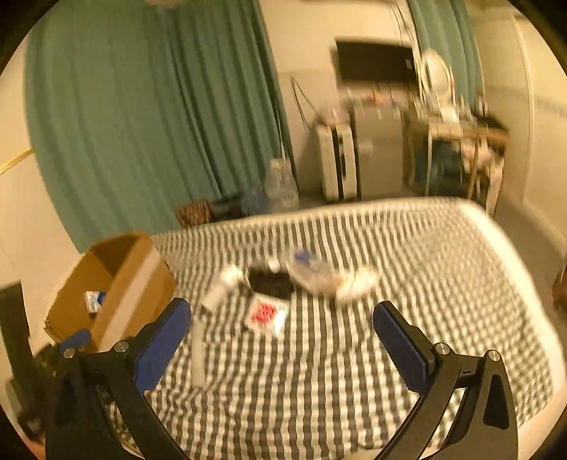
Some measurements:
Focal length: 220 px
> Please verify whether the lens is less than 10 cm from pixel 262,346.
no
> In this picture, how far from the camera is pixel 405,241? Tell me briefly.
It's about 39.2 cm away.
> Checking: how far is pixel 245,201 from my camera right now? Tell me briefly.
Maybe 169.0 cm.
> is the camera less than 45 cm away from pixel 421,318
yes
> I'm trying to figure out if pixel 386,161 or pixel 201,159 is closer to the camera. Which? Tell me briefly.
Going with pixel 386,161.
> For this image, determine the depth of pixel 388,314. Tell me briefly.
Maybe 9.0 cm.
